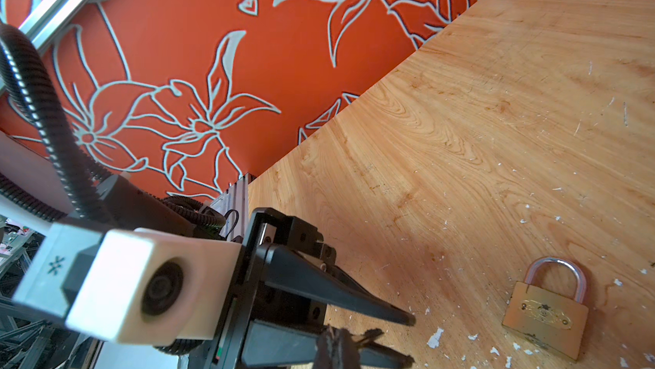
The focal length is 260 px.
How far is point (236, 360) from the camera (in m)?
0.134
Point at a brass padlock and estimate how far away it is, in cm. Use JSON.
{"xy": [544, 316], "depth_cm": 20.5}
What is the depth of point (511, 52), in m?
0.416
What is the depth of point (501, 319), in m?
0.232
